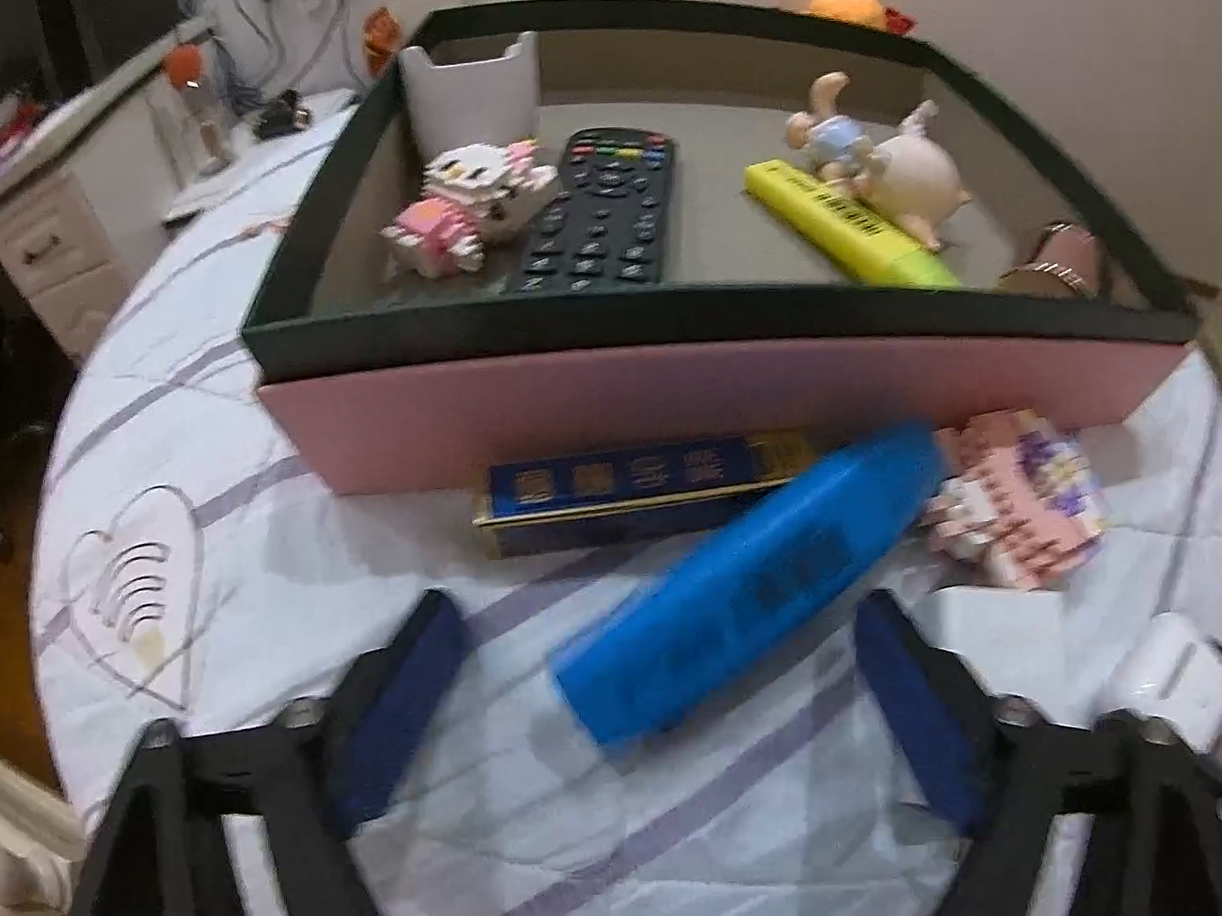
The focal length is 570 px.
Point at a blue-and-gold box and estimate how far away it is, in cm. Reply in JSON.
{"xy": [561, 503], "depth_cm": 11.8}
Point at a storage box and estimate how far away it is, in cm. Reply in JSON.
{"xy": [424, 383], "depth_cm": 10.2}
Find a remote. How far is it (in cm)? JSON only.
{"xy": [602, 234], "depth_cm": 16.2}
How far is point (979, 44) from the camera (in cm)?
91.4
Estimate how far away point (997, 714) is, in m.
0.07
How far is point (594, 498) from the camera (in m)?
0.12
